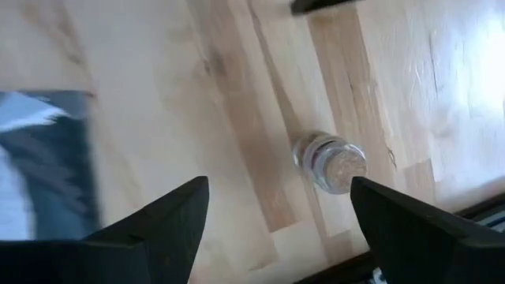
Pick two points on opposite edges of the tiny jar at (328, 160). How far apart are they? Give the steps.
Real span ≈ 4.0 cm
Endpoints: (312, 181), (344, 140)
Span in pixels = √((344 − 312)² + (181 − 140)²) = 52 px
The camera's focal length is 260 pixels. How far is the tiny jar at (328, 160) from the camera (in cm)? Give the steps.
Depth = focal length × real span / span in pixels = 260 × 4.0 / 52 = 20.0 cm
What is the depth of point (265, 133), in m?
0.221
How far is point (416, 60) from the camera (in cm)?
23.0
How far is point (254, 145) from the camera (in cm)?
22.1
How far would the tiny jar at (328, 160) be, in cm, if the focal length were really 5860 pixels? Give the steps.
Depth = focal length × real span / span in pixels = 5860 × 4.0 / 52 = 450.8 cm
